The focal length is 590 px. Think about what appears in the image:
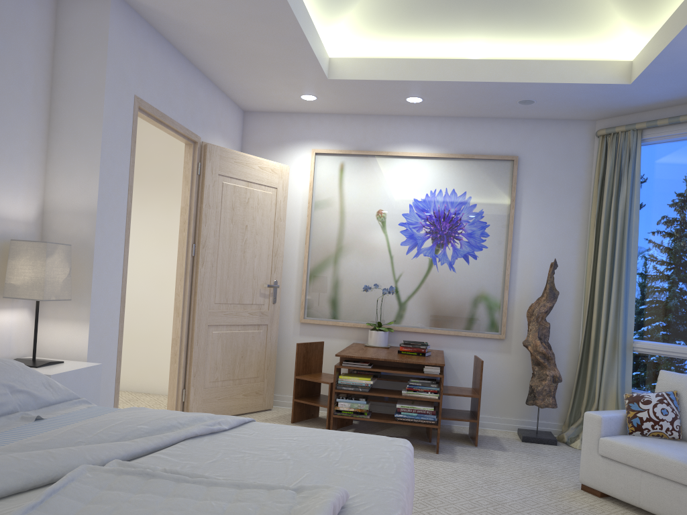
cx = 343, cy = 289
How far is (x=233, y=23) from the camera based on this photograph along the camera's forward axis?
3.34 meters

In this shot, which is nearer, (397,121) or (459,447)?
(459,447)

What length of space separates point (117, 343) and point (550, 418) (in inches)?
130

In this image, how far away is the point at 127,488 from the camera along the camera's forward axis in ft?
4.71

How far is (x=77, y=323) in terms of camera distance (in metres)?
3.05

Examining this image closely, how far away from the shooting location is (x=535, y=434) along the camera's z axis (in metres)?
4.51

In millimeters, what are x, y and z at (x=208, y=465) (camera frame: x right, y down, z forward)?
(-393, 514, 1737)

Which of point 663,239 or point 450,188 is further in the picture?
point 450,188

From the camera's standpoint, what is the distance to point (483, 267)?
4780 millimetres

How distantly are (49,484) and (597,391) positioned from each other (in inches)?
154

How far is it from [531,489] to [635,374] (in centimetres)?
154

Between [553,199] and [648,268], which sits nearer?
[648,268]

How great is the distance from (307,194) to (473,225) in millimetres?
1399

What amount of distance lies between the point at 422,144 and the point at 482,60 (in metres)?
0.99

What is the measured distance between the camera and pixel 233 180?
444cm

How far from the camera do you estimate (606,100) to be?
4.18 meters

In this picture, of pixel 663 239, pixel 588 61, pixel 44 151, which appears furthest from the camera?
pixel 663 239

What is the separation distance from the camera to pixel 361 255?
4935 millimetres

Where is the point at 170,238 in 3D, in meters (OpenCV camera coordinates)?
(-1.51, -0.45, 5.20)

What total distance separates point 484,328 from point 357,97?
206cm

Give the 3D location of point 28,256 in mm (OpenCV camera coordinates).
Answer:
(-1449, -151, 2734)

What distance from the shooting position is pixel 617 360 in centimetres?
439

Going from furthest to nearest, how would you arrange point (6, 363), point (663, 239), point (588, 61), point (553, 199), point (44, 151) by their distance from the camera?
point (553, 199), point (663, 239), point (588, 61), point (44, 151), point (6, 363)
